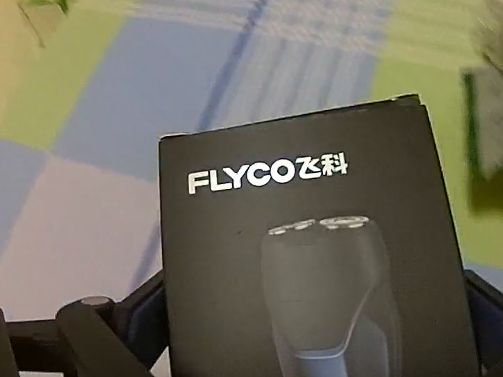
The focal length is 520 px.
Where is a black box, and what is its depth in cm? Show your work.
Pixel: (316, 287)
Edges: (166, 299), (458, 251)
Size in the image = √((458 − 166)² + (299 − 251)²) = 296 px
True size ≈ 7.5 cm
Distance = focal length × true size ÷ size in the image = 520 × 7.5 ÷ 296 = 13.2 cm
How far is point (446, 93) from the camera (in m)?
0.249
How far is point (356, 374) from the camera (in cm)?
11.4
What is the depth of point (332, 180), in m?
0.134
